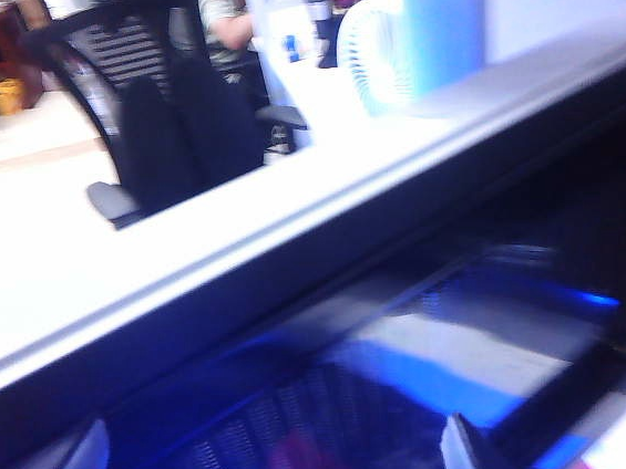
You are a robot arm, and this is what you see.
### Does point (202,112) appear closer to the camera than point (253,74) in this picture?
yes

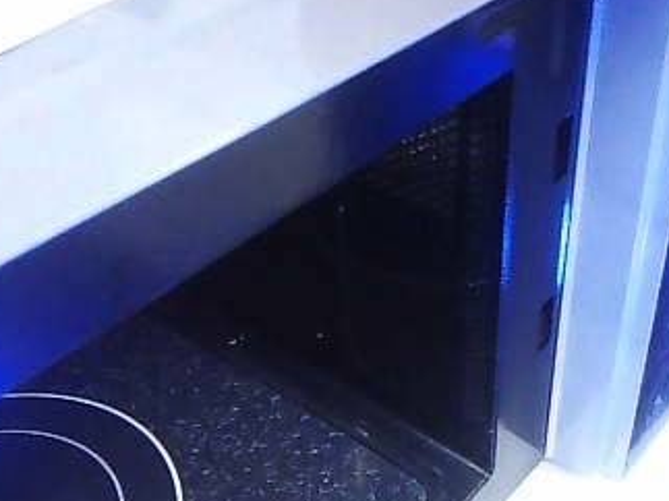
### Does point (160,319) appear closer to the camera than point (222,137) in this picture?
no

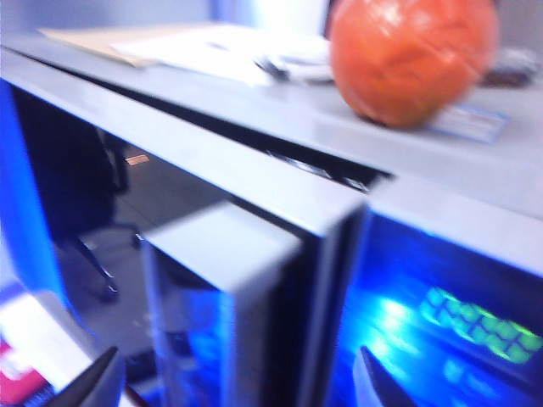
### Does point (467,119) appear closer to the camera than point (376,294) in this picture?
no

